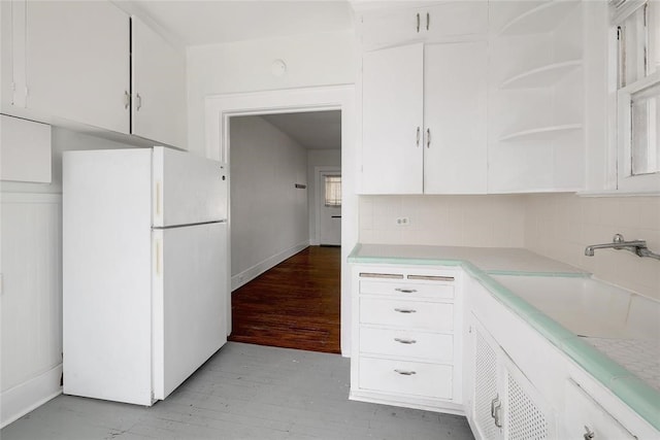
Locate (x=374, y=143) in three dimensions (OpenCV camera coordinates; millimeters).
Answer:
(294, -500, 1998)

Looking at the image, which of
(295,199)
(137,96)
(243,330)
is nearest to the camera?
(137,96)

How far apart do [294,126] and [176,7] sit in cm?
353

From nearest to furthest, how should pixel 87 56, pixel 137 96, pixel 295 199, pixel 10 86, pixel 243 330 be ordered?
pixel 10 86 < pixel 87 56 < pixel 137 96 < pixel 243 330 < pixel 295 199

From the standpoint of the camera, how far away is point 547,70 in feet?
5.12

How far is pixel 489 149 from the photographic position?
1.85 metres

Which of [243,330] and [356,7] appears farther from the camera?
[243,330]

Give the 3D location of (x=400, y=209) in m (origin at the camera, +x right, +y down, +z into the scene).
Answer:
(0.55, -0.08, 2.36)

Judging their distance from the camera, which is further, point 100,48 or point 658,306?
point 100,48

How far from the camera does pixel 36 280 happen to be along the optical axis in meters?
1.81

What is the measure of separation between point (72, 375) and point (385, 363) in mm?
1912

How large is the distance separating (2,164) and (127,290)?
887 mm

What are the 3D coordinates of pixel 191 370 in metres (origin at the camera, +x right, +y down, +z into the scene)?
(-0.94, 1.03, 2.08)

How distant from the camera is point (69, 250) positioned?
185cm

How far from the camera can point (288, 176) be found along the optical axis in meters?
6.57

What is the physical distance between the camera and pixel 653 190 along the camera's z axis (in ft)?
3.56

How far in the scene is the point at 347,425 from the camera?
1.70m

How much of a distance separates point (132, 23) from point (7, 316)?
6.38 feet

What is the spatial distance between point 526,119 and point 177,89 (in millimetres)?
2575

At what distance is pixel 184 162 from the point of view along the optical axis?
1.95 m

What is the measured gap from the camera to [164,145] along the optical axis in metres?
2.49

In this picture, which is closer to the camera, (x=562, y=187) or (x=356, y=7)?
(x=562, y=187)

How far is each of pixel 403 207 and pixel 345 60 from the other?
4.05ft
